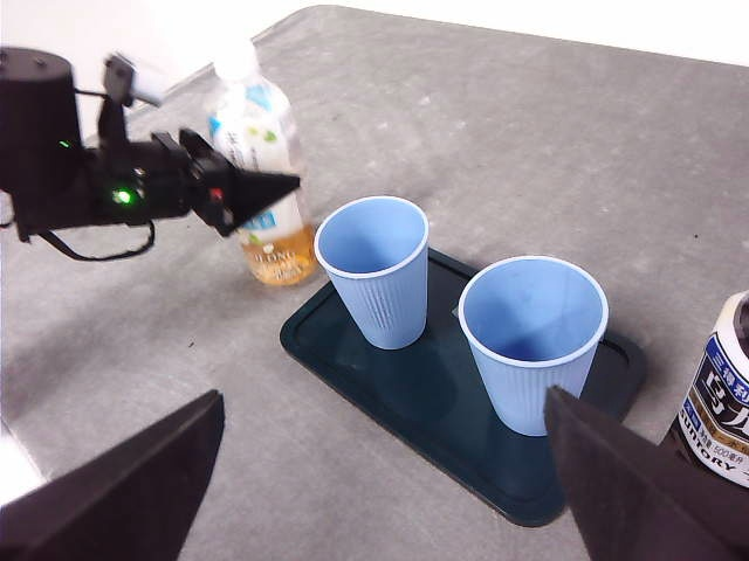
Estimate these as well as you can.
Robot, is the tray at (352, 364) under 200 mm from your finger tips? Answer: no
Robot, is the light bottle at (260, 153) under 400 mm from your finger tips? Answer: yes
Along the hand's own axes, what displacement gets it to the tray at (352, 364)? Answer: left by 26 mm, down by 153 mm, forward by 279 mm
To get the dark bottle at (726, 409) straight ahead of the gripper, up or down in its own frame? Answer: down
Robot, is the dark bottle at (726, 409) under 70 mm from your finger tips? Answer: no
